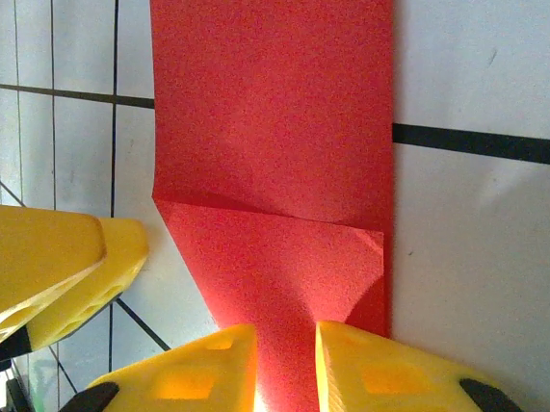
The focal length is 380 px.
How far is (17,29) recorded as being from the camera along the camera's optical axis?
0.301m

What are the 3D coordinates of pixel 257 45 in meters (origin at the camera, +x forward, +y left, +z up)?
(0.106, 0.005, 0.045)

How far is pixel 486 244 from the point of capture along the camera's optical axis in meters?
0.069

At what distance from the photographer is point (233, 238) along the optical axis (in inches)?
4.72

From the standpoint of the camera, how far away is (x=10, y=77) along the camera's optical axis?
33.4cm

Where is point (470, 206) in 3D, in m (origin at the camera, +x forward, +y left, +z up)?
(0.071, -0.037, 0.000)

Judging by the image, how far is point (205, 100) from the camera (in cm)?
12.6

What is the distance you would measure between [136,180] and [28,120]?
0.195m

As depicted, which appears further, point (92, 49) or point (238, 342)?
point (92, 49)

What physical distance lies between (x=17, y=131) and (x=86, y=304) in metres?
0.257

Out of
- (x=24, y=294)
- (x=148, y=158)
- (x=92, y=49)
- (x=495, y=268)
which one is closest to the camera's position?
(x=495, y=268)

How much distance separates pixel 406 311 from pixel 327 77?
0.056 meters

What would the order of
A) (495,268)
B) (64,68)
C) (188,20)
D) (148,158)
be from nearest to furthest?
(495,268), (188,20), (148,158), (64,68)

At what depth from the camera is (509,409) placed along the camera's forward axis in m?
0.055

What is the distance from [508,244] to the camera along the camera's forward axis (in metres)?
0.067

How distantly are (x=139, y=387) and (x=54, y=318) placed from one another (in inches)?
4.24

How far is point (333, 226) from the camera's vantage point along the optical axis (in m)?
0.092

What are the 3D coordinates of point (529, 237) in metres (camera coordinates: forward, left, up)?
(0.064, -0.043, -0.005)

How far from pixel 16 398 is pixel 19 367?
3.0cm

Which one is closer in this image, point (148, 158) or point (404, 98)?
point (404, 98)

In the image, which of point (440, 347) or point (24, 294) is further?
point (24, 294)

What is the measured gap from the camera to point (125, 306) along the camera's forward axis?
0.623 ft

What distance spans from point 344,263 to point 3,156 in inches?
16.51
